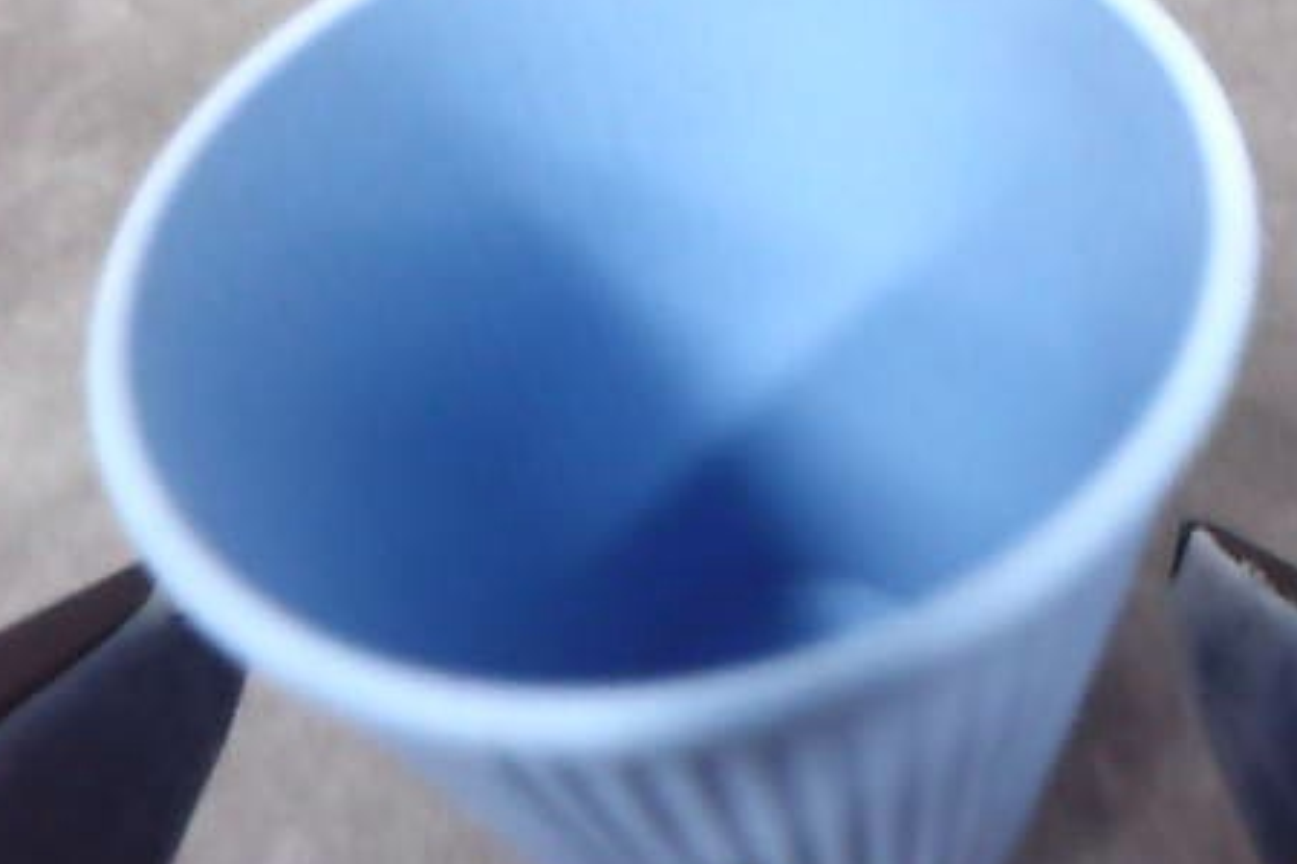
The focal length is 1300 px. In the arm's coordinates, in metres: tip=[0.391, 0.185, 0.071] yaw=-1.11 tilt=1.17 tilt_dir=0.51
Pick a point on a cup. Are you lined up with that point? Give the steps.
Cup: pixel (677, 391)
Where the gripper would land if lowered vertically: (763, 790)
Error right in the picture ≈ -0.006 m
Error up in the picture ≈ 0.028 m
Picture right, in the arm's axes = (cos(yaw), sin(yaw)) = (cos(-1.11), sin(-1.11)) = (0.445, -0.896)
Picture up, in the arm's axes = (-sin(yaw), cos(yaw)) = (0.896, 0.445)
Move = error right × picture right + error up × picture up = -0.006 × (0.445, -0.896) + 0.028 × (0.896, 0.445) = (0.022, 0.018) m
Target = tip + move = (0.391, 0.185) + (0.022, 0.018) = (0.413, 0.203) m
Length of the move = √(0.022² + 0.018²) = 0.028 m
Lined up (within 0.02 m)? 0.028 ≥ 0.02, so no
